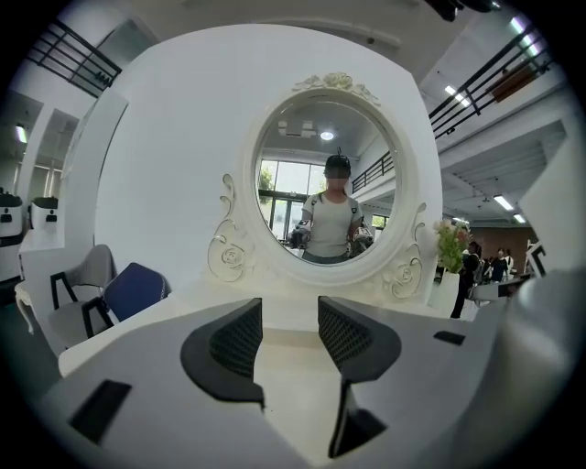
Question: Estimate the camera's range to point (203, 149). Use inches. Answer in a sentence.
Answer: The depth is 14.8 inches.

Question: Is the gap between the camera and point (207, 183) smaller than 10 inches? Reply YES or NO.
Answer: NO

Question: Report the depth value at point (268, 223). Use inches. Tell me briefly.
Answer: Estimated at 15.8 inches.

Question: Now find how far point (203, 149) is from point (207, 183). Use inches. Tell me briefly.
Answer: About 5.0 inches.

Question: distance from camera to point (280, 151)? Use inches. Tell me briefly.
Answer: Somewhere near 15.6 inches.

